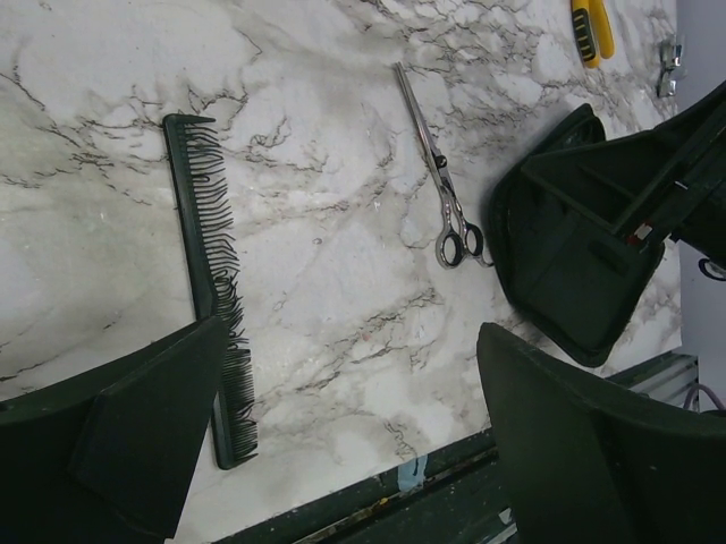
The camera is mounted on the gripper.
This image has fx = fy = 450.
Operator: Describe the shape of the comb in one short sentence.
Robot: It is long, narrow and straight, with a row of thin teeth along one side.
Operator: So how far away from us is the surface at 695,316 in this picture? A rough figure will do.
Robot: 70 cm
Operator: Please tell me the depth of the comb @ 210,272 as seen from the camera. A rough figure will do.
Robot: 22 cm
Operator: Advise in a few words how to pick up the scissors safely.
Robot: Hold the handles, avoiding the blades.
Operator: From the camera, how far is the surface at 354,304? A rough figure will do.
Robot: 27 cm
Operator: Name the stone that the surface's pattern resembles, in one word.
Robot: Marble
